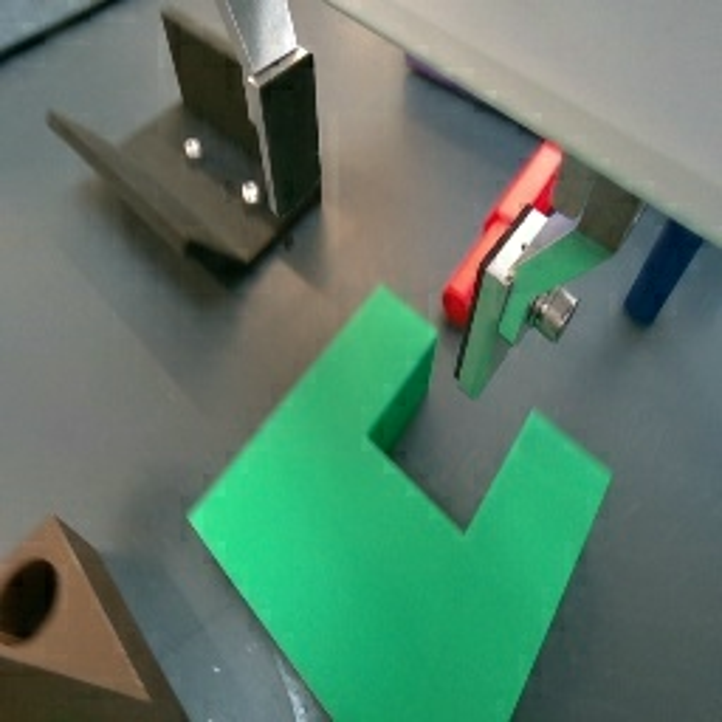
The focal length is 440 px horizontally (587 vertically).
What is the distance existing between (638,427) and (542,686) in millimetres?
94

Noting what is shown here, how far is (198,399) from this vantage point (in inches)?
7.74

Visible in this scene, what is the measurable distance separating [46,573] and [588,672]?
182 millimetres

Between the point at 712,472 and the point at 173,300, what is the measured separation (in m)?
0.248

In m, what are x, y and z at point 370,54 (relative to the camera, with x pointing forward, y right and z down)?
(0.327, 0.013, -0.172)

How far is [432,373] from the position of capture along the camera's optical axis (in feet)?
0.658

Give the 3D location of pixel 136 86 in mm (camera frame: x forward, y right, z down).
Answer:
(312, -155, -148)

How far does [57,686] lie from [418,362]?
4.99 inches

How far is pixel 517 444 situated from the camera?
152 mm

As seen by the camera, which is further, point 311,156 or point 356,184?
point 356,184

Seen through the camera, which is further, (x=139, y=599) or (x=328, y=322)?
(x=328, y=322)

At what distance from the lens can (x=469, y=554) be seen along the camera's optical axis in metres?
0.136

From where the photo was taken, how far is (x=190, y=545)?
0.550 ft

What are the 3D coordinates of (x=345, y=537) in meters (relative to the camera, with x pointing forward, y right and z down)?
(0.138, -0.002, 0.042)

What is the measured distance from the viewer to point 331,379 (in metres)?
0.165

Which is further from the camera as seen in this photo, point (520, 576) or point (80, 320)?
point (80, 320)

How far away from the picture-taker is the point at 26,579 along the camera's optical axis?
140mm

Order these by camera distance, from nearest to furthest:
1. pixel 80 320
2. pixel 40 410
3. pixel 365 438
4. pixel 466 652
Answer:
1. pixel 466 652
2. pixel 365 438
3. pixel 40 410
4. pixel 80 320

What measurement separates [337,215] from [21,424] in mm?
170

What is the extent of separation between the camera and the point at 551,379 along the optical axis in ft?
0.651

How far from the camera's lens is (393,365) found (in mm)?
167

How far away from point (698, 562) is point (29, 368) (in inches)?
11.37

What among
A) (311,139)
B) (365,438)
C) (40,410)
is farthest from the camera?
(40,410)
